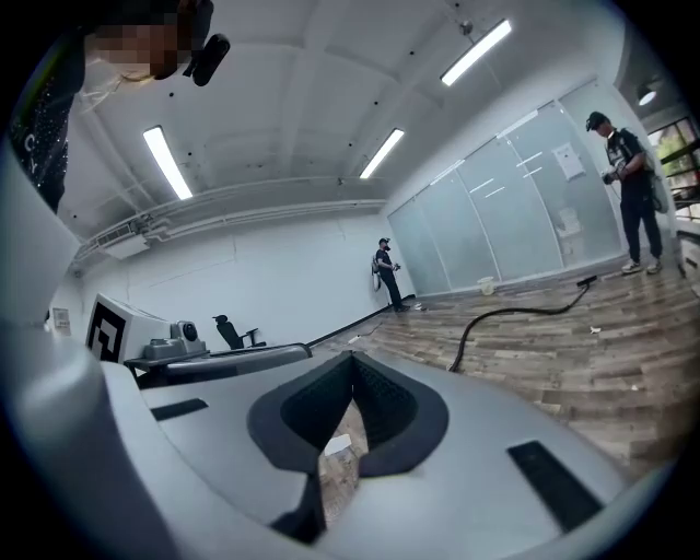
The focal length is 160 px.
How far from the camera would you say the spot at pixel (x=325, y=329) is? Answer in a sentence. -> Relative to the camera, the spot at pixel (x=325, y=329) sits at a depth of 11.0 feet.
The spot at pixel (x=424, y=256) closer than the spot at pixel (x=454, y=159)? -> No.
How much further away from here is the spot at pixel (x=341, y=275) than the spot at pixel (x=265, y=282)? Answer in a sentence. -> How much farther the spot at pixel (x=341, y=275) is than the spot at pixel (x=265, y=282) from the camera: 2.4 feet.
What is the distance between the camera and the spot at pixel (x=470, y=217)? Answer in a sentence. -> In this image, the depth of the spot at pixel (x=470, y=217) is roughly 8.4 feet.
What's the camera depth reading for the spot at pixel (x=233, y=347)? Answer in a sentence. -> From the viewpoint of this photo, the spot at pixel (x=233, y=347) is 7.2 feet away.
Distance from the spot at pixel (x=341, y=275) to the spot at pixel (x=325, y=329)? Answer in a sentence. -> Between the spot at pixel (x=325, y=329) and the spot at pixel (x=341, y=275), the distance is 4.2 feet.
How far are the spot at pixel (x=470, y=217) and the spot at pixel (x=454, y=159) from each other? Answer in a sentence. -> A straight line from the spot at pixel (x=470, y=217) to the spot at pixel (x=454, y=159) would be 3.7 feet long.
